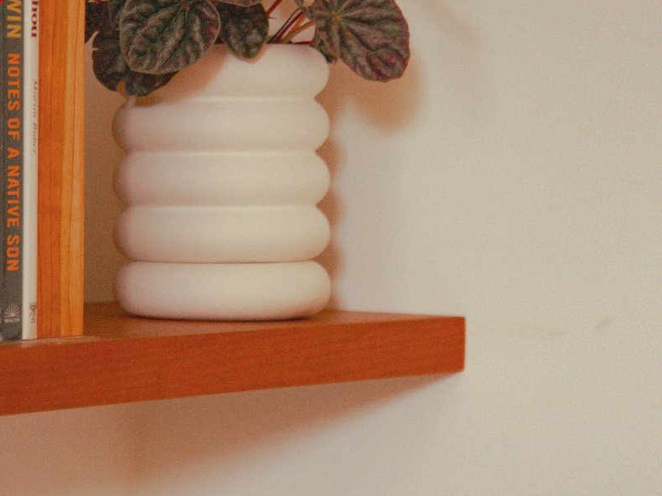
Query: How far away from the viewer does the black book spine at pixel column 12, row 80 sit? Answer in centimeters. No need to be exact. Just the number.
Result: 99
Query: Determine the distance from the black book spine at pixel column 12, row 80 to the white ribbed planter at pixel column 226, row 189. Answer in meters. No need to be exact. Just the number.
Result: 0.15
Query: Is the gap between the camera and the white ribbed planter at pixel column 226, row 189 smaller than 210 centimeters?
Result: Yep.
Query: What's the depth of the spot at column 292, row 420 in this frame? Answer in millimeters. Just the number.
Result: 1240
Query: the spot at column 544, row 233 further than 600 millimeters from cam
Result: Yep.
